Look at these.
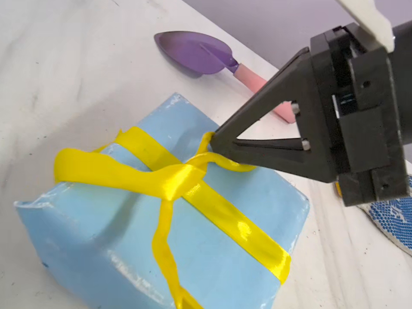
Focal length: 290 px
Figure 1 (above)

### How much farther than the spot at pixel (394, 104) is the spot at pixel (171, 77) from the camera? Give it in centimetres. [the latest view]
24.1 centimetres.

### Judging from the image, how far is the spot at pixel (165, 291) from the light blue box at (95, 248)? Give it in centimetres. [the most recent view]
4.0 centimetres.

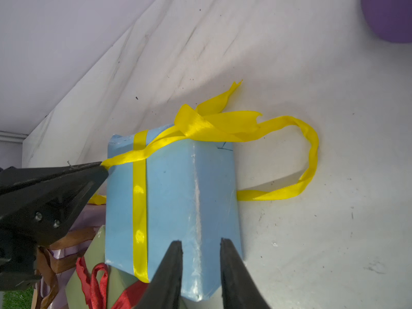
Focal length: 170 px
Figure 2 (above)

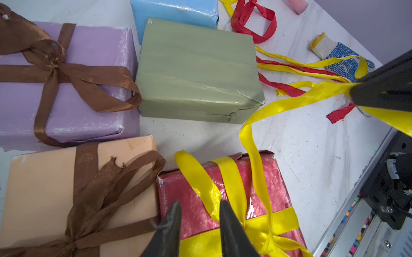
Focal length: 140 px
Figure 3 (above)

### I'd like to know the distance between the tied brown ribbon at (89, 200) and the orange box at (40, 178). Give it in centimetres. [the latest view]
5.2 centimetres.

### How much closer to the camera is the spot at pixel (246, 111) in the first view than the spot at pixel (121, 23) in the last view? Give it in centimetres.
10.8 centimetres.

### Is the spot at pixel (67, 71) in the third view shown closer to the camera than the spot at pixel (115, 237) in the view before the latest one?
Yes.

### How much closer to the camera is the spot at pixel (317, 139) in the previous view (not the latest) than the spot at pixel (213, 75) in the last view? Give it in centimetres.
3.6 centimetres.

